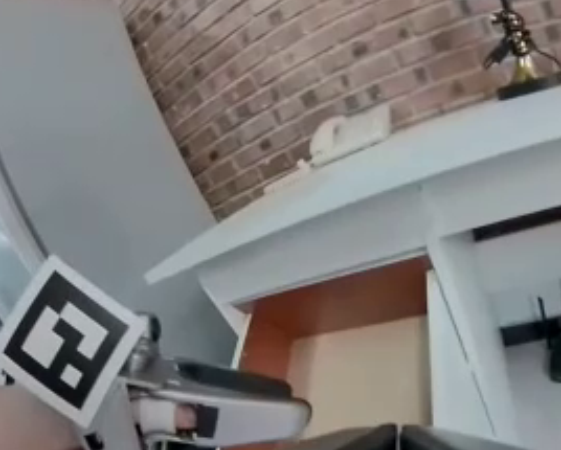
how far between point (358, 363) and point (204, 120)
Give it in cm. Roughly 84.2 centimeters in a straight line.
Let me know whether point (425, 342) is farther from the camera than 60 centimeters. no
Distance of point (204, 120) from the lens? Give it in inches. 38.8 inches from the camera.
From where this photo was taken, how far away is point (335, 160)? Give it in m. Somewhere near 0.639 meters.
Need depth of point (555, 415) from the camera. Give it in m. 0.455 meters or so.
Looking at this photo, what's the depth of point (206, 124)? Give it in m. The camera is 0.986 meters from point (206, 124).
